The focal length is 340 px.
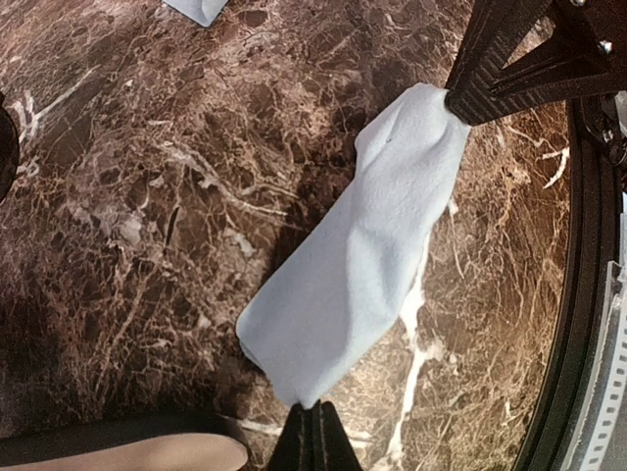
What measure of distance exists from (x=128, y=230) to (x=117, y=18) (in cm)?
13.3

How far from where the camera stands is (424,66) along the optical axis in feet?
0.59

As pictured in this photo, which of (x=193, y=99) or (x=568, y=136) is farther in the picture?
(x=568, y=136)

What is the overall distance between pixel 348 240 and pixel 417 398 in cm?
9.8

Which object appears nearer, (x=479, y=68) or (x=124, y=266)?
(x=479, y=68)

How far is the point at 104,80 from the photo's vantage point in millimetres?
143

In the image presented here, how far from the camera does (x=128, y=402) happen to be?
0.401ft

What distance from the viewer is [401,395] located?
5.67 inches

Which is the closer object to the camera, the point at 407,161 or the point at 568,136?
the point at 407,161

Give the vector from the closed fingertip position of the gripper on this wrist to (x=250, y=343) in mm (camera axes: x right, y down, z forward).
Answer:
(-23, -14, 28)

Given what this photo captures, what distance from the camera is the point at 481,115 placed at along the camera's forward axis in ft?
0.36

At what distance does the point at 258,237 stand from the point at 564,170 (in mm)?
219

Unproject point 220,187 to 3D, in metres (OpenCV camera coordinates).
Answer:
(-0.037, -0.022, 0.146)

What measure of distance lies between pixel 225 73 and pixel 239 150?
0.149 ft

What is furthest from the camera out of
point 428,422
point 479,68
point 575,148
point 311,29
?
point 575,148

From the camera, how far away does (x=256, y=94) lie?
156 millimetres

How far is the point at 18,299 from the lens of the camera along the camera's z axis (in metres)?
0.12

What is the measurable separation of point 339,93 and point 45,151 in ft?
0.51

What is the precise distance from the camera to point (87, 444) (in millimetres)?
74

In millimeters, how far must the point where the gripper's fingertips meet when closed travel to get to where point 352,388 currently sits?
54

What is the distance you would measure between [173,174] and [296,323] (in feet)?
0.29

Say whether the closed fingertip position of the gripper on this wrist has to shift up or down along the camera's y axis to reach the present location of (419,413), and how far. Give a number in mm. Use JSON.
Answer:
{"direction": "down", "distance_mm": 33}

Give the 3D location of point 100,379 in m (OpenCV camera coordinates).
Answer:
(-0.091, 0.063, 0.121)

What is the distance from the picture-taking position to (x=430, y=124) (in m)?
0.11

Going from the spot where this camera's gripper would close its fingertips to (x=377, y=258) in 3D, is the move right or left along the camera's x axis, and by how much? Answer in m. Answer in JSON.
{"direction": "right", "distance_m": 0.019}

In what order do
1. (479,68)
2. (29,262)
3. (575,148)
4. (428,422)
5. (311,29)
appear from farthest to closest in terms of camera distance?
1. (575,148)
2. (311,29)
3. (428,422)
4. (29,262)
5. (479,68)

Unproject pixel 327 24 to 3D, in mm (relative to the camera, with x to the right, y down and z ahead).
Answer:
(13, -126, 172)
